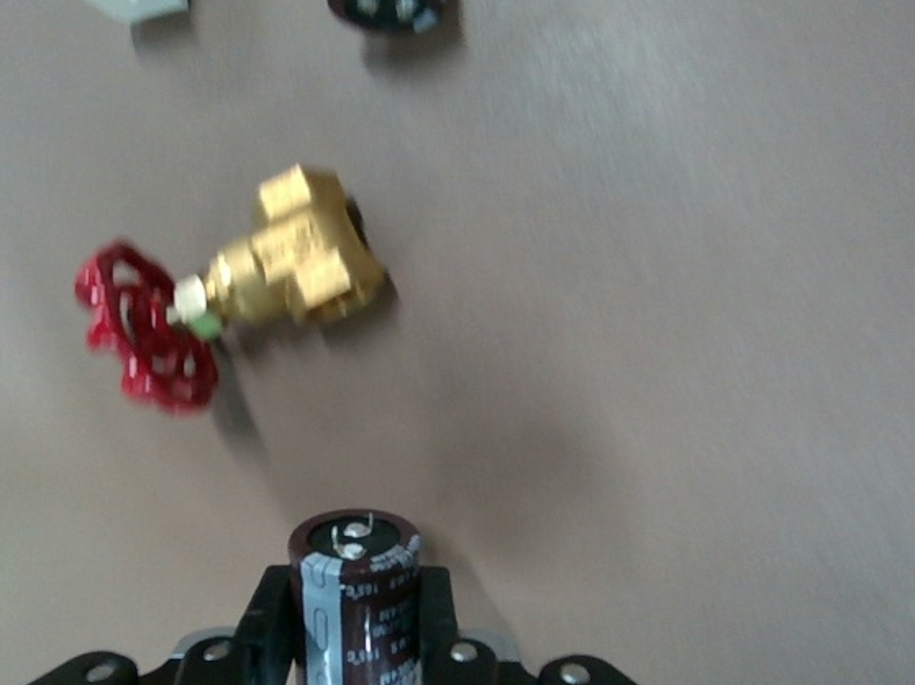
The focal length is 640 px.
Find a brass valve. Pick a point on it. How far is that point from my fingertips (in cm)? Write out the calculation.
Where the fingertips would meet: at (355, 625), depth ≈ 16.4 cm
Brass valve: at (284, 264), depth ≈ 16.3 cm
Forward = object depth − fingertip depth = 16.3 − 16.4 = -0.1 cm
Right of the fingertips ≈ -1.8 cm
Down from the fingertips ≈ -9.3 cm
Straight-line distance = √(forward² + right² + down²) = √((-0.1)² + (-1.8)² + (-9.3)²) = 9.5 cm
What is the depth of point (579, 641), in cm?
16.7
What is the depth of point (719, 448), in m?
0.151
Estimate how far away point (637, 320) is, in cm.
15.6
